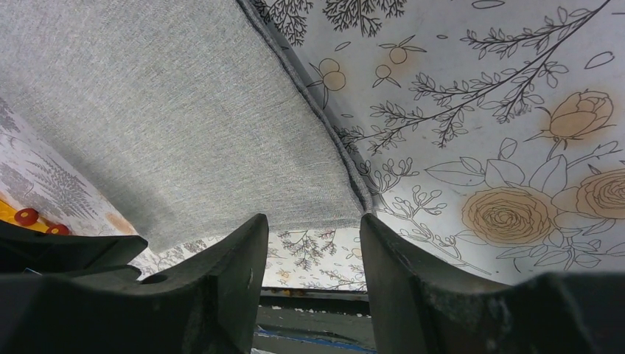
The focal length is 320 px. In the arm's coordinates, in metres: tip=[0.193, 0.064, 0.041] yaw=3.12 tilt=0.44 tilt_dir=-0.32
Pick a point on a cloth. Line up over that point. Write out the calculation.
Cloth: pixel (150, 85)
Where the gripper would land: (342, 171)
Error right in the image ≈ -0.124 m
Error up in the image ≈ 0.028 m
Image right, in the arm's axes = (cos(yaw), sin(yaw)) = (cos(3.12), sin(3.12)) = (-1.000, 0.022)
Image up, in the arm's axes = (-sin(yaw), cos(yaw)) = (-0.022, -1.000)
Move = error right · image right + error up · image up = -0.124 · (-1.000, 0.022) + 0.028 · (-0.022, -1.000) = (0.123, -0.031) m
New position = tip + move = (0.193, 0.064) + (0.123, -0.031) = (0.316, 0.033) m
Distance to move = √(0.123² + (-0.031)²) = 0.127 m
Lined up before the move (within 0.02 m)? 0.127 ≥ 0.02, so no
